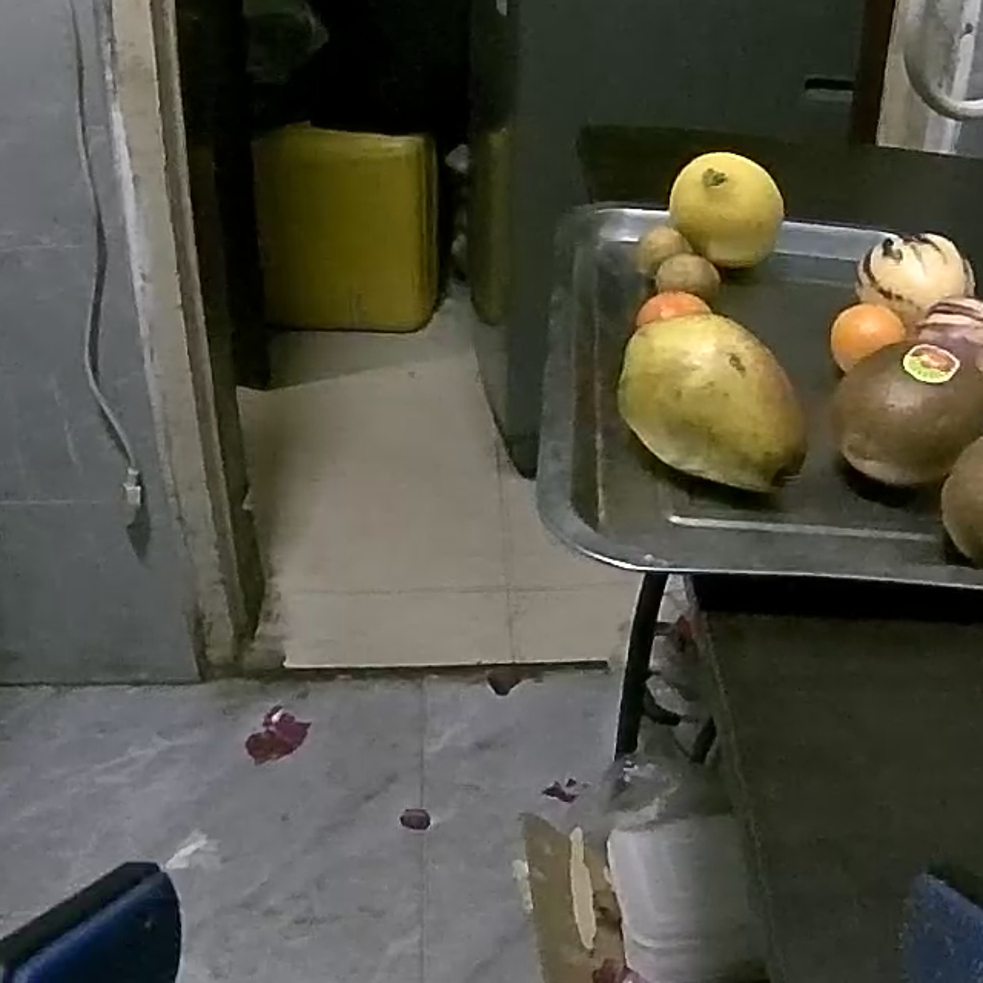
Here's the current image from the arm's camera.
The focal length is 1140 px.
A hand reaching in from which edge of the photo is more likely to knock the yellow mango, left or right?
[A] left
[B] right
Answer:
[B]
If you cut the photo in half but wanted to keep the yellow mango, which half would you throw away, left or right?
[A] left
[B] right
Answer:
[A]
